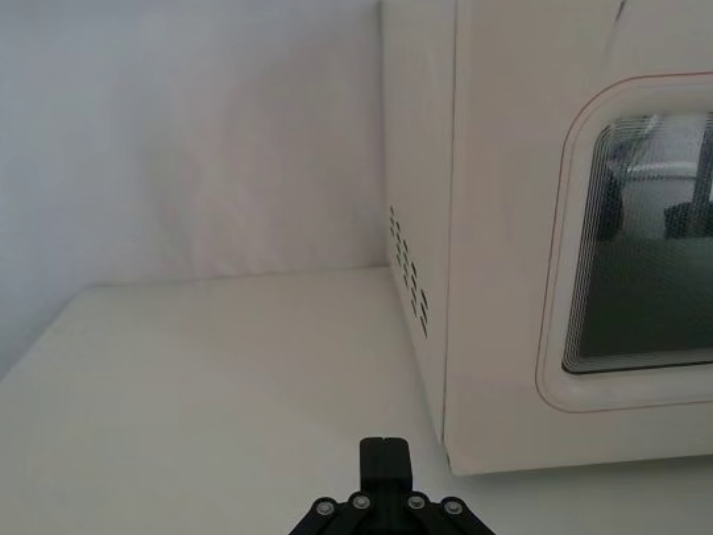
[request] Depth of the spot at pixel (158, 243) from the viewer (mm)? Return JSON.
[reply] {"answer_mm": 527}
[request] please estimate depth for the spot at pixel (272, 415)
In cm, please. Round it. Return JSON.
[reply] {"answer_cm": 37}
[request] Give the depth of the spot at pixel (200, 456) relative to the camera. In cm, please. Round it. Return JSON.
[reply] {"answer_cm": 34}
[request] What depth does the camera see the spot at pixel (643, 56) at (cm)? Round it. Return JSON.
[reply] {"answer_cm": 19}
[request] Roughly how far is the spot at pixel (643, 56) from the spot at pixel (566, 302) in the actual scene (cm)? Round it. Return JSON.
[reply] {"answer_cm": 10}
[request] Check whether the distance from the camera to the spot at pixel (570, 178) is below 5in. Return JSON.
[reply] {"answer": false}
